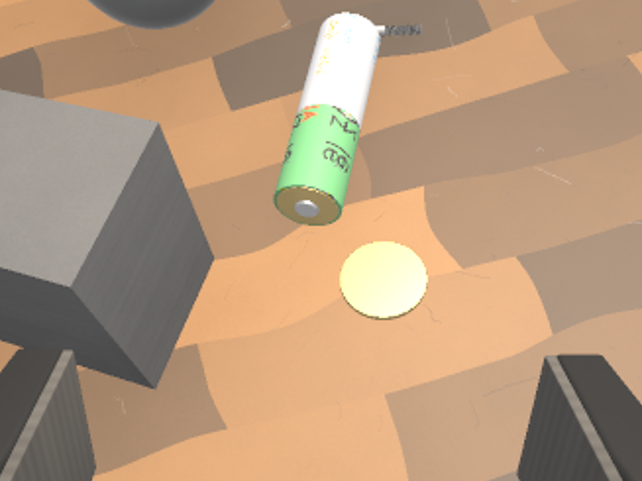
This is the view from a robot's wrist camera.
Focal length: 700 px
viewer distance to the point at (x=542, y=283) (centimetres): 20.3
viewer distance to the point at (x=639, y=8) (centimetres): 25.7
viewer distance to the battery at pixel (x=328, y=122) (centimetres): 21.4
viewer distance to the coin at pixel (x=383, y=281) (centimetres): 20.5
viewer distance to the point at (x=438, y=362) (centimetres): 19.2
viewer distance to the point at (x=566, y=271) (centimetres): 20.4
